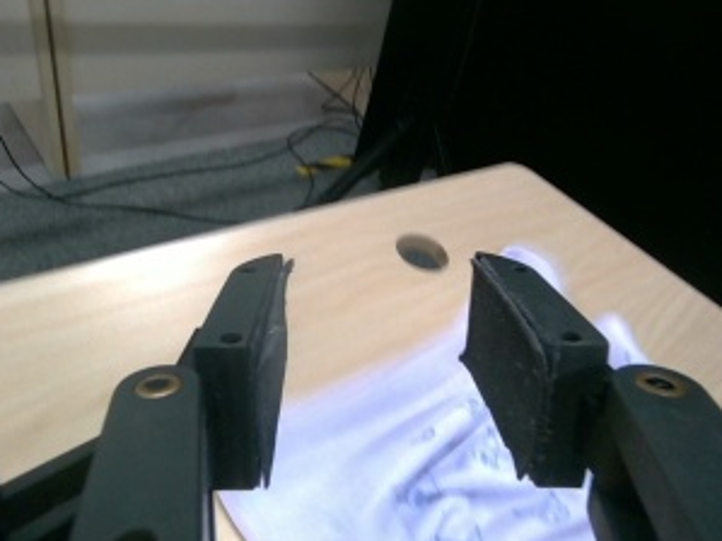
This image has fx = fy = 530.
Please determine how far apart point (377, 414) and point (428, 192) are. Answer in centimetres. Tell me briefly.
A string stretched from point (377, 414) to point (428, 192) would measure 29 centimetres.

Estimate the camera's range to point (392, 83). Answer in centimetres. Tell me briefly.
In camera coordinates, point (392, 83) has a depth of 139 centimetres.

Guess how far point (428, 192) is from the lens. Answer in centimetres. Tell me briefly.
In camera coordinates, point (428, 192) has a depth of 56 centimetres.

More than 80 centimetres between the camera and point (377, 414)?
No.

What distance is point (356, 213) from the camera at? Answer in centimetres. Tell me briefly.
Looking through the camera, point (356, 213) is about 50 centimetres away.

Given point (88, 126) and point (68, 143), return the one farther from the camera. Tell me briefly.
When point (88, 126) and point (68, 143) are compared by camera distance, the farther is point (88, 126).

